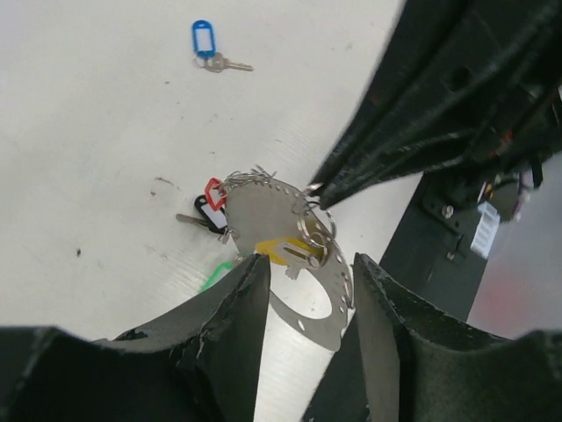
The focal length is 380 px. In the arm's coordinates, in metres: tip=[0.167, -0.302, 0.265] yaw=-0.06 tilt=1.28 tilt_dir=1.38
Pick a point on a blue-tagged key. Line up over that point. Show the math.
Blue-tagged key: at (204, 43)
Spot straight below the gripper: (213, 321)
Offset right in the image ≈ -0.044 m
Offset up in the image ≈ 0.294 m
Image right, in the arm's axes = (cos(yaw), sin(yaw)) = (cos(-0.06), sin(-0.06)) = (0.998, -0.060)
Image up, in the arm's axes = (-sin(yaw), cos(yaw)) = (0.060, 0.998)
Move = offset right * image right + offset up * image up = -0.044 * (0.998, -0.060) + 0.294 * (0.060, 0.998) = (-0.026, 0.296) m
Goal = tip + move = (0.167, -0.302) + (-0.026, 0.296) = (0.141, -0.006) m
Length of the move = sqrt((-0.026)^2 + 0.296^2) = 0.297 m
Lined up to begin with (within 0.02 m)? 0.297 >= 0.02, so no
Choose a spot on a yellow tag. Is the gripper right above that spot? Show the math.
Yellow tag: at (277, 248)
Spot straight below the gripper: (213, 321)
Offset right in the image ≈ 0.006 m
Offset up in the image ≈ 0.023 m
Image right, in the arm's axes = (cos(yaw), sin(yaw)) = (cos(-0.06), sin(-0.06)) = (0.998, -0.060)
Image up, in the arm's axes = (-sin(yaw), cos(yaw)) = (0.060, 0.998)
Move = offset right * image right + offset up * image up = 0.006 * (0.998, -0.060) + 0.023 * (0.060, 0.998) = (0.007, 0.023) m
Goal = tip + move = (0.167, -0.302) + (0.007, 0.023) = (0.174, -0.279) m
Length of the move = sqrt(0.007^2 + 0.023^2) = 0.024 m
Lined up (within 0.02 m)? 0.024 >= 0.02, so no
